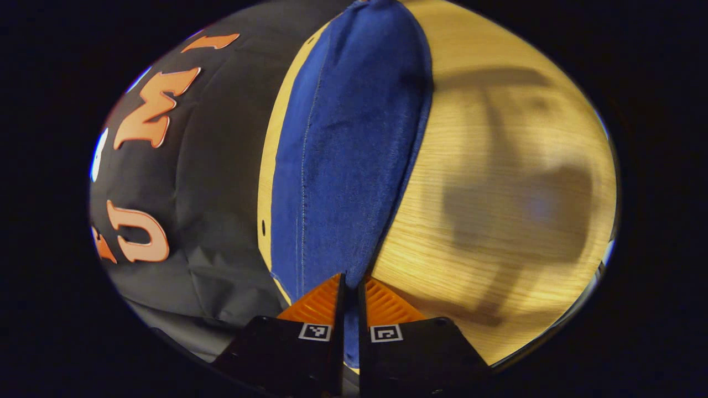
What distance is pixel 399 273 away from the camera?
105 mm

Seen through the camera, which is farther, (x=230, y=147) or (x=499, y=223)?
(x=230, y=147)

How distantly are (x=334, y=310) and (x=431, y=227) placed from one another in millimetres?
75

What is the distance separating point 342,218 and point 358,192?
0.029 meters

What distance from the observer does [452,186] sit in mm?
78

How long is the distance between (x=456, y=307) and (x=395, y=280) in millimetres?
48

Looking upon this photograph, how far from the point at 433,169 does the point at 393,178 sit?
0.024 metres

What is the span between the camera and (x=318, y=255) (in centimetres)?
16.7

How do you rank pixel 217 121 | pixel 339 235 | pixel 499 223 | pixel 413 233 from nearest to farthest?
pixel 499 223
pixel 413 233
pixel 339 235
pixel 217 121

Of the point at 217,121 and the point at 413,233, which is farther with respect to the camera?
the point at 217,121

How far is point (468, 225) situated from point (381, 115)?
92mm

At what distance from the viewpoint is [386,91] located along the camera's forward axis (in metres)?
0.096

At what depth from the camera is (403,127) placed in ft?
0.299

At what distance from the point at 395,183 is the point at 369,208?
0.087 feet

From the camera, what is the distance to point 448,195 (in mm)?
81

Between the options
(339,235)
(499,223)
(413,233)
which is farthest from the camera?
(339,235)

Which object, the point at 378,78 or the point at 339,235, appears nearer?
the point at 378,78

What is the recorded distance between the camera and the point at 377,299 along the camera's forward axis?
9.1 cm

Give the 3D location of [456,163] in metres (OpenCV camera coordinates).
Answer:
(0.051, -0.022, 0.076)

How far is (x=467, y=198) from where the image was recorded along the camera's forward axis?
7.2cm

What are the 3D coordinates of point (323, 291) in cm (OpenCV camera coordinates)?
(-2.0, 6.8, 10.3)

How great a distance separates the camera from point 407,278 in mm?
100

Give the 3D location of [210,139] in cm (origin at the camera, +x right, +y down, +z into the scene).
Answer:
(-41.0, -20.6, 35.3)
